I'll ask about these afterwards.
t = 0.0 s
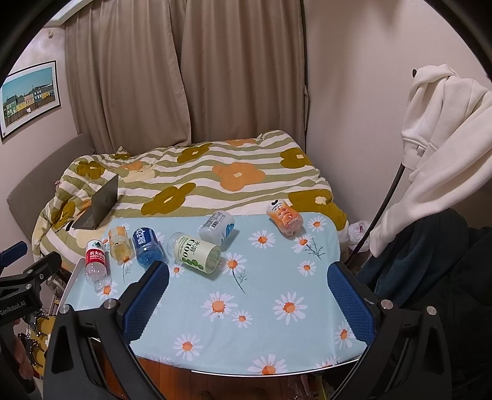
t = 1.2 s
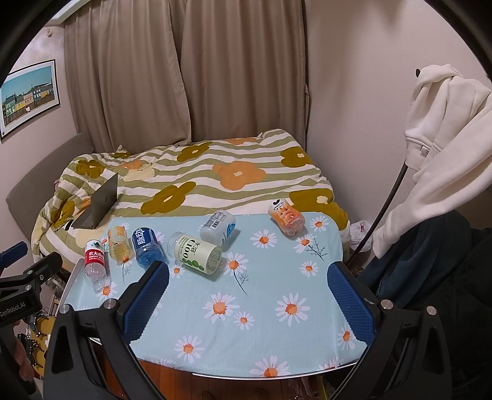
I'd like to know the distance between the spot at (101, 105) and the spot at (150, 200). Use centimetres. Roughly 126.6 centimetres.
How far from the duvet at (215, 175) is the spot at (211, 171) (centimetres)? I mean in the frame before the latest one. That's roughly 4.8 centimetres.
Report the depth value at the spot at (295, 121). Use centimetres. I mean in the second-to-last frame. The depth is 147.8 centimetres.
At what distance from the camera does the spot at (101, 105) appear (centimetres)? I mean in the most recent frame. 117.1 centimetres.
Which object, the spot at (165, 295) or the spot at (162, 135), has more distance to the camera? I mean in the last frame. The spot at (162, 135) is the farther one.
